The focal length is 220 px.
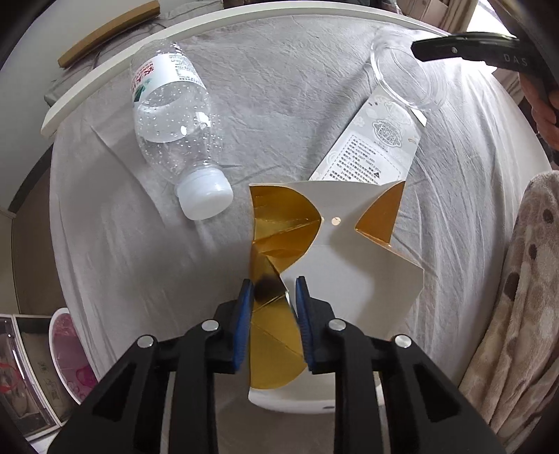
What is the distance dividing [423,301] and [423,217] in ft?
0.23

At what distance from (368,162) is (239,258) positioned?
0.13m

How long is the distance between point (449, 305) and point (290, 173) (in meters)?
0.18

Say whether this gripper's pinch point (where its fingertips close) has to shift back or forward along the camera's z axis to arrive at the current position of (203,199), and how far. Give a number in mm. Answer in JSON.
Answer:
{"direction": "back", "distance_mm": 20}

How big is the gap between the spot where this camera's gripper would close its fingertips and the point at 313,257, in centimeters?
3.1

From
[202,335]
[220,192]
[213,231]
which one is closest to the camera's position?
[202,335]

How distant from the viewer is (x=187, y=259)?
5.38 inches

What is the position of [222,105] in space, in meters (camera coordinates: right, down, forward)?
(-0.051, -0.121, 0.171)

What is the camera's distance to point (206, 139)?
12.1cm

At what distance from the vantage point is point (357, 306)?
131 mm

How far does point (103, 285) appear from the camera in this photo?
12.7 cm

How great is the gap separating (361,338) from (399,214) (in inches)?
4.80

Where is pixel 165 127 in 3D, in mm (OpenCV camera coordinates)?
(-68, -66, 108)

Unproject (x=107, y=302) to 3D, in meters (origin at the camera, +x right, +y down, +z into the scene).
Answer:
(-0.133, 0.054, 0.124)

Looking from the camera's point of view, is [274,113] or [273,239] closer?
[273,239]

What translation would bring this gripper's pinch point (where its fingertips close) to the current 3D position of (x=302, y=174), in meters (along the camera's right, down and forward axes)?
(0.019, -0.079, 0.025)

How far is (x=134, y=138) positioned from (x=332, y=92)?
7.95 inches

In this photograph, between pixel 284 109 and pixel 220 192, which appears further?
pixel 284 109

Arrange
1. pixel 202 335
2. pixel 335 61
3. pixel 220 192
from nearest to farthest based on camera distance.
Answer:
pixel 202 335
pixel 220 192
pixel 335 61

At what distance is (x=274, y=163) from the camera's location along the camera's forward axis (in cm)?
15.7

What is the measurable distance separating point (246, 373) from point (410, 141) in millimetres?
246

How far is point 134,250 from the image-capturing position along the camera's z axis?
0.445 feet

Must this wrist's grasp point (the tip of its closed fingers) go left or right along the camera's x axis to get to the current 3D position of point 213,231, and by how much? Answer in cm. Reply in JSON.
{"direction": "left", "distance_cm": 4.2}

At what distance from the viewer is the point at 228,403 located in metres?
0.11

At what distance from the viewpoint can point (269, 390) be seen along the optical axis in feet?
0.36

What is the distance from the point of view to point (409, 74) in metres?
0.20

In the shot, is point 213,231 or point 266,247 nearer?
point 266,247
